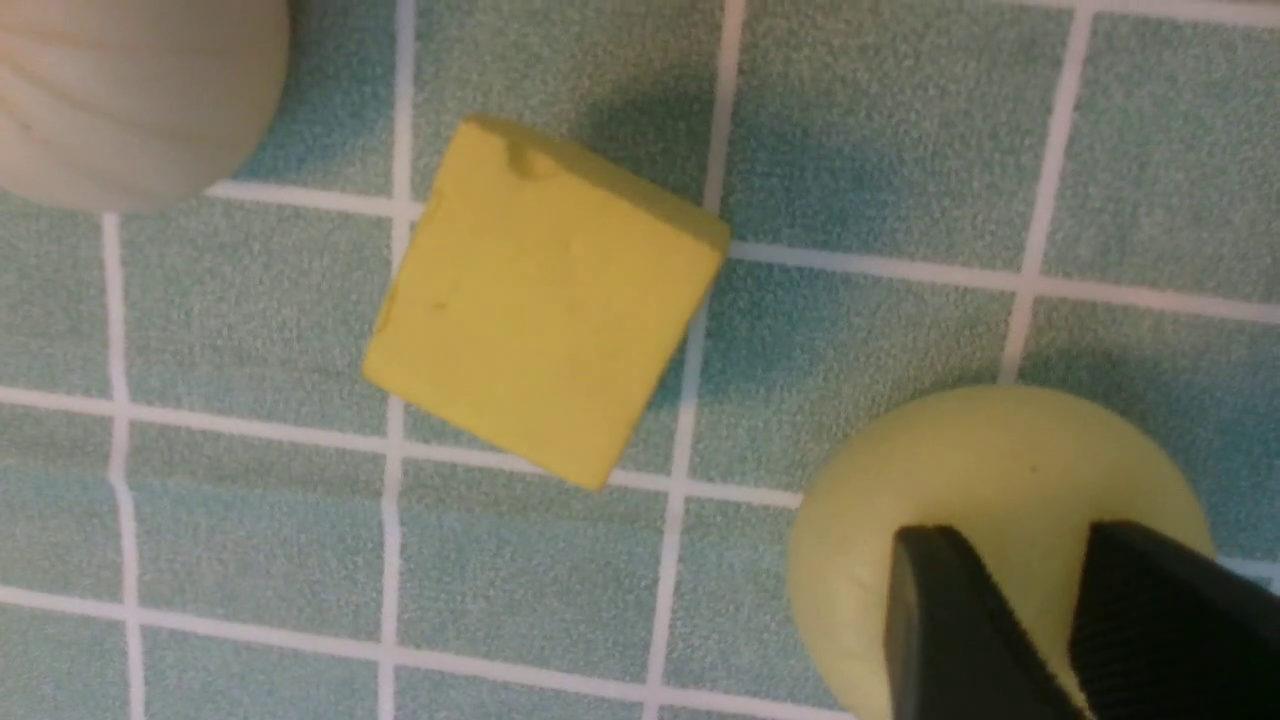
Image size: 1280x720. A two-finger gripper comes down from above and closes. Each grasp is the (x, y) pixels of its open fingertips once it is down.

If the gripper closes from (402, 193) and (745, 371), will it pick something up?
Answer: Yes

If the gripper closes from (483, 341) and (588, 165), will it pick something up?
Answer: No

